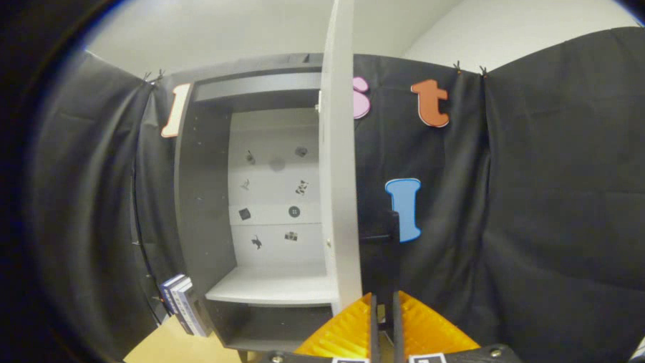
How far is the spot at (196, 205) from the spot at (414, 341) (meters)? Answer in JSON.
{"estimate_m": 0.287}
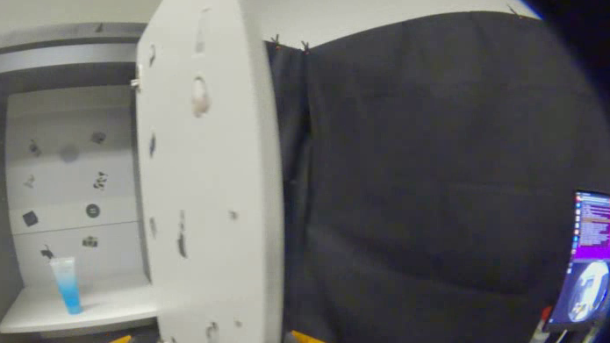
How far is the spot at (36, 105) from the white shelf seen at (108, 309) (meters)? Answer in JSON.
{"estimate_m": 0.642}
